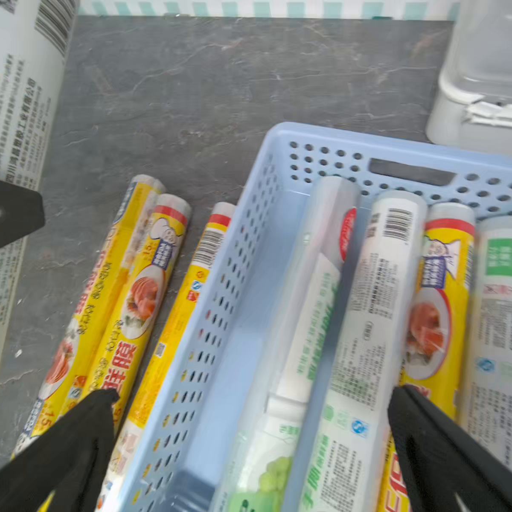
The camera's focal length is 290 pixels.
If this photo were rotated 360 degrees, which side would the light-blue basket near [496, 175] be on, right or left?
right
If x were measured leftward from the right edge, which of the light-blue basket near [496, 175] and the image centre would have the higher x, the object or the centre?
the centre
